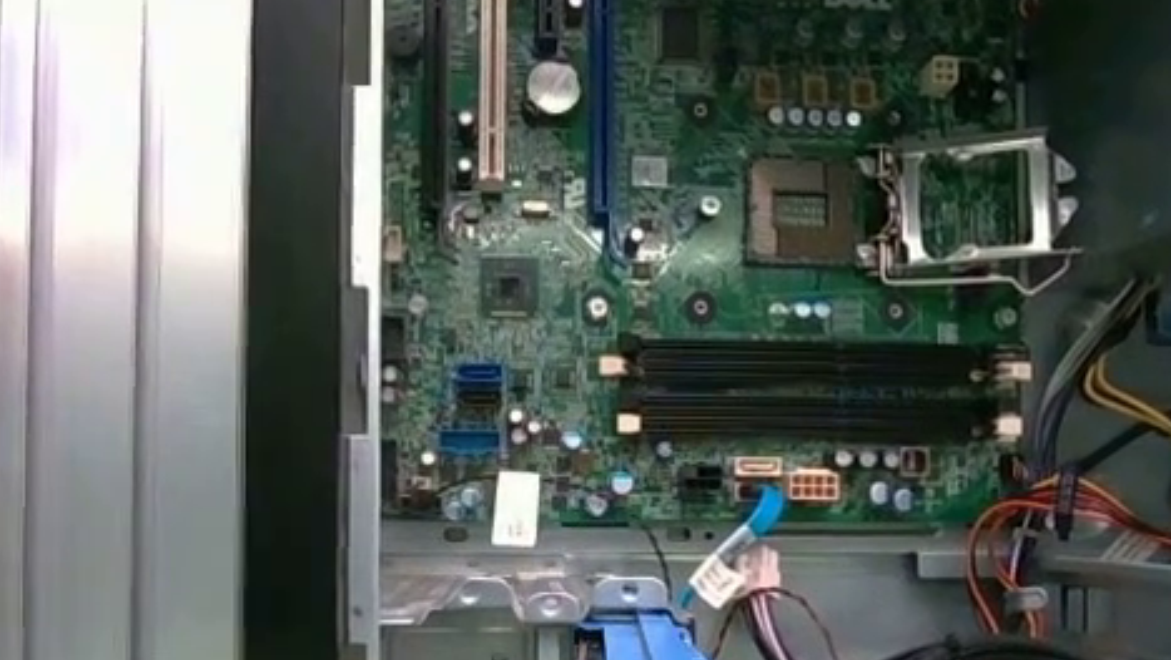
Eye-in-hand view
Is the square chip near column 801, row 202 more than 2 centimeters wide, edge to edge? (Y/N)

Y.

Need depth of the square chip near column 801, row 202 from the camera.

About 0.374 meters.

